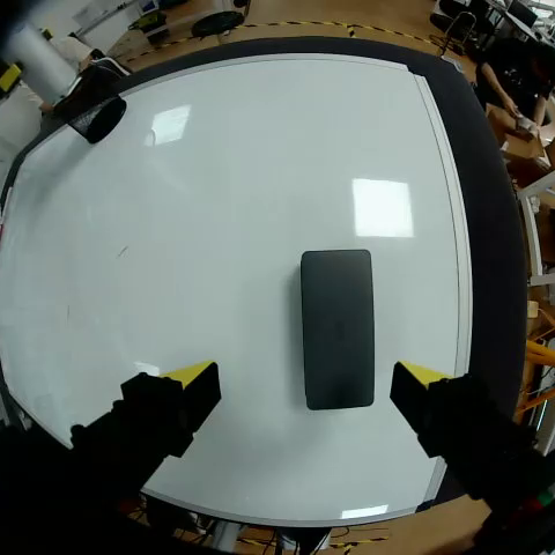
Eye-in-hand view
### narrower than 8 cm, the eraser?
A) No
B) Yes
B

